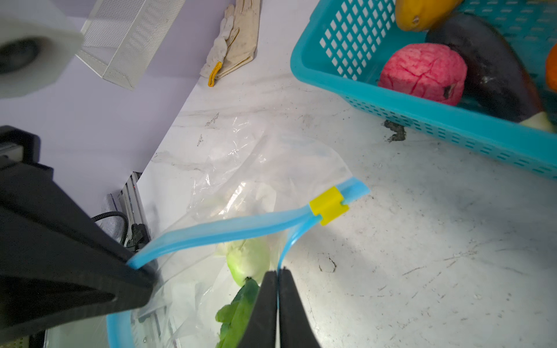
Q: left/right distance from the fingertips to the dark eggplant at (488, 60)
Reply in plain English.
A: Approximately 18.5 cm right.
Q: How far back from the lens is the dark eggplant at (488, 60)? Reply in plain English.
A: Its depth is about 16.7 cm.
